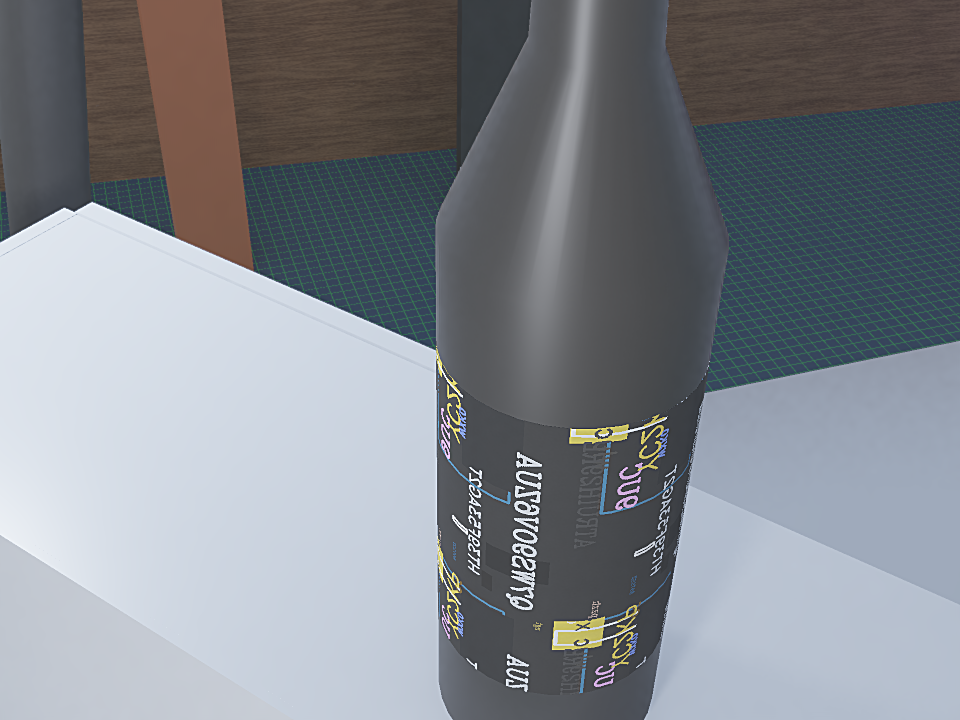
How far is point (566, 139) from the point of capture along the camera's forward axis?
0.275 m

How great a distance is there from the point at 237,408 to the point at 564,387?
27.4 centimetres

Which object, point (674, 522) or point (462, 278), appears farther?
point (674, 522)

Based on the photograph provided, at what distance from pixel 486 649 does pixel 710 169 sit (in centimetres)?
332.1

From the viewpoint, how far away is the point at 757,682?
0.428 meters

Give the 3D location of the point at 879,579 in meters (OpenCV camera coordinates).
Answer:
(0.154, 0.085, 0.467)

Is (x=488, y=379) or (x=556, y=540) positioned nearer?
(x=488, y=379)

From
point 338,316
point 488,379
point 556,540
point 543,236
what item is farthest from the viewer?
point 338,316

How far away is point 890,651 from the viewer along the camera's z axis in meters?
0.440

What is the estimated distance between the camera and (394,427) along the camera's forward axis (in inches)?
20.93

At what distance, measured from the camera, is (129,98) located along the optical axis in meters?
3.311

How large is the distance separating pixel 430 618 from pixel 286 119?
124.01 inches

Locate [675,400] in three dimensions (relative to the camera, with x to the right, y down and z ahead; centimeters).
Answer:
(5.1, 1.0, 31.3)

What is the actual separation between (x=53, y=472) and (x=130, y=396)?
0.054 meters

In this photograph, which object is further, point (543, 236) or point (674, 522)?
point (674, 522)

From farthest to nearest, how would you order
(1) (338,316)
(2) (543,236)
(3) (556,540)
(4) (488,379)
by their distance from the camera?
(1) (338,316) > (3) (556,540) > (4) (488,379) > (2) (543,236)

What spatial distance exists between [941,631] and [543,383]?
23.4 cm

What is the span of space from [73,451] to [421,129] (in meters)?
3.136

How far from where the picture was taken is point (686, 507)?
1.627 feet

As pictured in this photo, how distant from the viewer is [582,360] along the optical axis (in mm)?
293

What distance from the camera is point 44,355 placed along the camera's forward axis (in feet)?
1.862

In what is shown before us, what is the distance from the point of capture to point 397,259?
3.157m

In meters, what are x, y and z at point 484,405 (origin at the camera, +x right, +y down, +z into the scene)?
(0.001, 0.012, 0.314)
